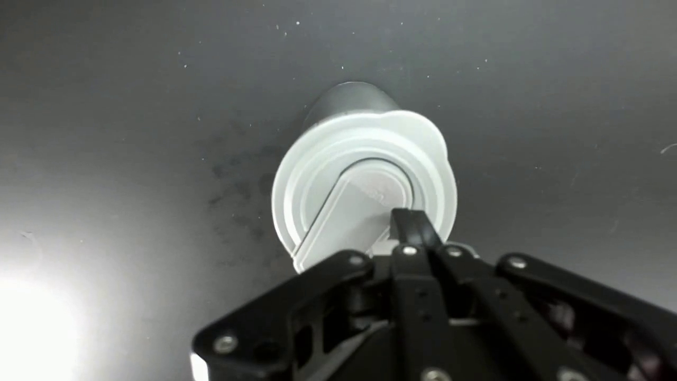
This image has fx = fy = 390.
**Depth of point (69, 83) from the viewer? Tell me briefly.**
The range from the camera to point (69, 83) is 39.5 centimetres.

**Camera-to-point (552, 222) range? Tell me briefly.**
Along the camera's viewing axis, point (552, 222) is 44.0 centimetres out.

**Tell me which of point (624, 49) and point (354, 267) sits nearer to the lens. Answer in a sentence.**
Between point (624, 49) and point (354, 267), the lens is nearest to point (354, 267).

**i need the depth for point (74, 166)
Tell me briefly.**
The camera's distance to point (74, 166) comes out to 42.3 centimetres.

